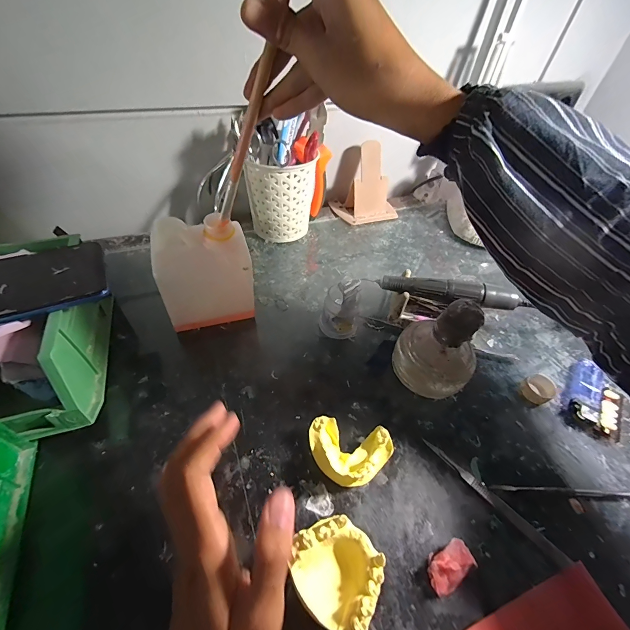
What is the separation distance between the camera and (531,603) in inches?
8.86

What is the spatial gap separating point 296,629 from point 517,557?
17.0cm

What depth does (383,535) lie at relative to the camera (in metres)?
0.247

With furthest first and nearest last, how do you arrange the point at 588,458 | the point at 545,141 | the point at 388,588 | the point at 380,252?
the point at 380,252
the point at 588,458
the point at 388,588
the point at 545,141

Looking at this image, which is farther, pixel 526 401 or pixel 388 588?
pixel 526 401

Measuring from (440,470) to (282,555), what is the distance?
0.174 meters

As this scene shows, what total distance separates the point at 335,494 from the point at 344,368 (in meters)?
0.120

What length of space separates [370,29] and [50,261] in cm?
29.6

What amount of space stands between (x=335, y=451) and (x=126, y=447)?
0.179 metres

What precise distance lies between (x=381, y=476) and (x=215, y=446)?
153 mm

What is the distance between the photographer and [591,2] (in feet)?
1.958

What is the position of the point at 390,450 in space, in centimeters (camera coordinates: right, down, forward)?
(6.3, 11.5, 27.0)

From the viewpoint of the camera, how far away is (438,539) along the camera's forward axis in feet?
0.810

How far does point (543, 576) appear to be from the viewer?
0.764ft

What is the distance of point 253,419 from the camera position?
0.297m

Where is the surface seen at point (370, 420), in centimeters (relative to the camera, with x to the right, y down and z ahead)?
(5.3, 10.0, 30.3)

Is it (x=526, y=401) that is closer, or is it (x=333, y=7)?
(x=333, y=7)

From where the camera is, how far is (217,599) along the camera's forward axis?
0.515 feet

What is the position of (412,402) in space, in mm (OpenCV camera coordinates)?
(97, 87, 318)

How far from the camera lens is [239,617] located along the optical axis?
6.05 inches

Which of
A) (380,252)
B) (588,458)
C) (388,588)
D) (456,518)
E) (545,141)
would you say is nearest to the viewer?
(545,141)

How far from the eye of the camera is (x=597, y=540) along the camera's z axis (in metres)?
0.252

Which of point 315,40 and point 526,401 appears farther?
point 526,401
